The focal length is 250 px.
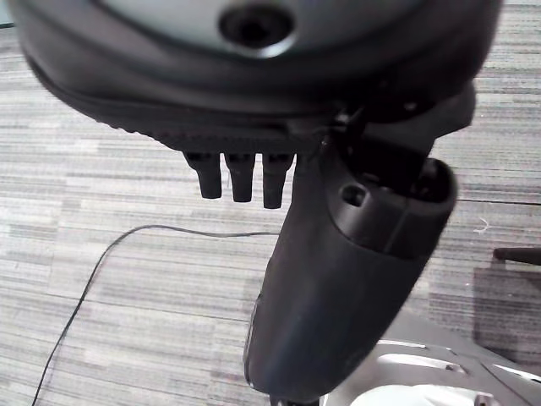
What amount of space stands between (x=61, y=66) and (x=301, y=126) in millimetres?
49

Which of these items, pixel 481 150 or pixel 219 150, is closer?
pixel 219 150

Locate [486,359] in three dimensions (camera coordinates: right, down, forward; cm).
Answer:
(11.0, 7.6, 13.0)

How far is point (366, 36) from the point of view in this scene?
42 mm

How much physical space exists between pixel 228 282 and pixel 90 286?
0.406 meters

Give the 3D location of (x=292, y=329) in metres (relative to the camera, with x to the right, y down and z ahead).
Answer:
(0.008, 0.048, 0.103)

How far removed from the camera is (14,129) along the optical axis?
33.41 inches

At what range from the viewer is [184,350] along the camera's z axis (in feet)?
2.192

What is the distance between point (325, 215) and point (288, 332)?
0.179 ft

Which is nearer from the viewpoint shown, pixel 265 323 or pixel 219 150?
pixel 219 150

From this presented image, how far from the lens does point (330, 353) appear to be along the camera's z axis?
0.102 metres

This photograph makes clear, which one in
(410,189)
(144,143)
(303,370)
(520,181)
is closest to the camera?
(410,189)

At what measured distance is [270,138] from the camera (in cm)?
6.7

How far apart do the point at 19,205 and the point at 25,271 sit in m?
0.211

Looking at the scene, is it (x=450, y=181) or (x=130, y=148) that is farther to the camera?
(x=130, y=148)

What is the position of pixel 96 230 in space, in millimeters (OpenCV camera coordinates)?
(-515, 57, 756)

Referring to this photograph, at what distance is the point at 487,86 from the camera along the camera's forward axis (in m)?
0.669

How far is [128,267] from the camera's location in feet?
2.378

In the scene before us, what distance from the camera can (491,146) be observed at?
0.647 meters

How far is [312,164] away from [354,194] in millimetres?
19

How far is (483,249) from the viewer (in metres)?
0.616

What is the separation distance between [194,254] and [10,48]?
103.8 centimetres

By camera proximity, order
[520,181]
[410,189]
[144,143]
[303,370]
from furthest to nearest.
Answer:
[144,143], [520,181], [303,370], [410,189]
